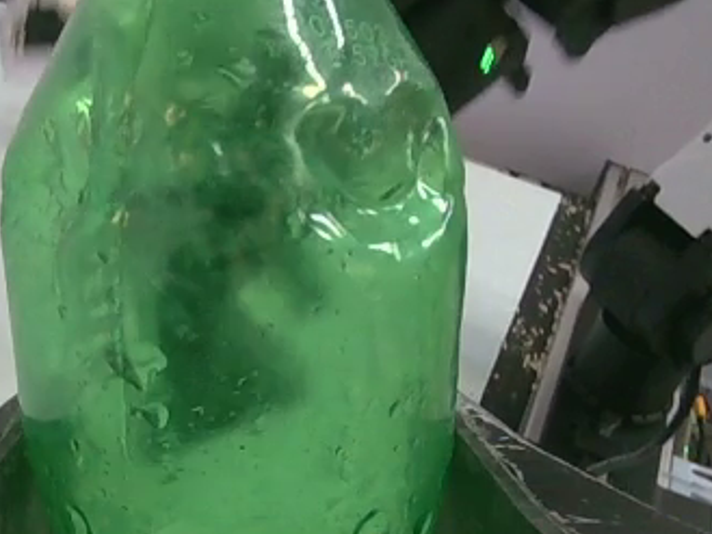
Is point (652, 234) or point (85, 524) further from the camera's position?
point (652, 234)

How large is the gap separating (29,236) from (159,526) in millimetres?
39

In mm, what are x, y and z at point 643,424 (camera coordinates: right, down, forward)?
(181, 101, 558)

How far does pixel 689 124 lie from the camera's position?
0.797 meters

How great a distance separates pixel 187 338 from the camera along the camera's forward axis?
0.306 ft

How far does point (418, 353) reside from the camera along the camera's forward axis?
0.104 meters

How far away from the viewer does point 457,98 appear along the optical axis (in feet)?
1.000

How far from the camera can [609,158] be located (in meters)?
0.837

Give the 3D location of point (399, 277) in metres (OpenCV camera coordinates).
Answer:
(0.005, 0.001, 0.099)

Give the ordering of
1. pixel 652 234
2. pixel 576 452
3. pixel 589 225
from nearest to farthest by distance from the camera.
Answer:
pixel 652 234
pixel 576 452
pixel 589 225

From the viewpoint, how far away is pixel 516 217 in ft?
2.436

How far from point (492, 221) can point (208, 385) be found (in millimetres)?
650

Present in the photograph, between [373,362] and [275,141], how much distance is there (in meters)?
0.028

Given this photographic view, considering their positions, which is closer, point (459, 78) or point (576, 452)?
point (459, 78)

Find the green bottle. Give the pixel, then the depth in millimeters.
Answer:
(228, 312), 92 millimeters

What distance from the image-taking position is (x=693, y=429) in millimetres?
583

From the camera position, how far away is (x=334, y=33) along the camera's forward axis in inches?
3.86

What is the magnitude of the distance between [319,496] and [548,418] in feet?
1.576
